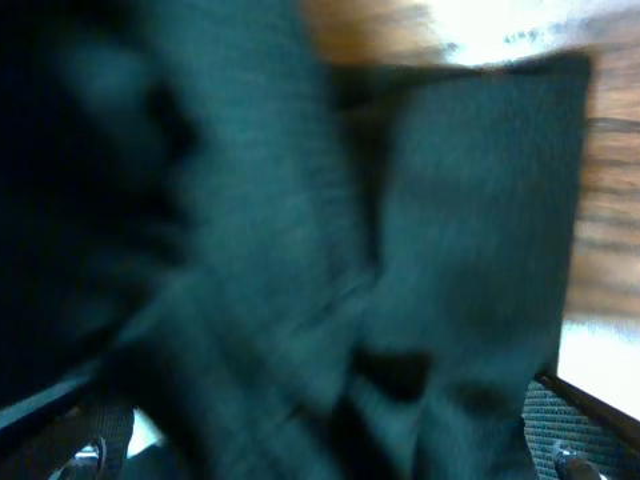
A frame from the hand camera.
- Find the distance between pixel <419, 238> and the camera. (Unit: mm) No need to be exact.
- 109 mm, roughly.
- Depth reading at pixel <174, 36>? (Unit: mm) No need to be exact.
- Close to 107 mm.
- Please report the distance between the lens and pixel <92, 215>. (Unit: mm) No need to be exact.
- 124 mm from the camera.
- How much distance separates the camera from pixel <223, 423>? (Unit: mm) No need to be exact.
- About 127 mm.
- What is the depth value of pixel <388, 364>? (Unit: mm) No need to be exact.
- That's 125 mm.
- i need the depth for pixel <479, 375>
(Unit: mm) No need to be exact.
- Depth: 115 mm.
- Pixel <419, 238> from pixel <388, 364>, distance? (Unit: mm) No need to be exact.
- 40 mm or so.
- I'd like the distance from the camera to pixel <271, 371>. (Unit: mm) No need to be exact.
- Looks like 128 mm.
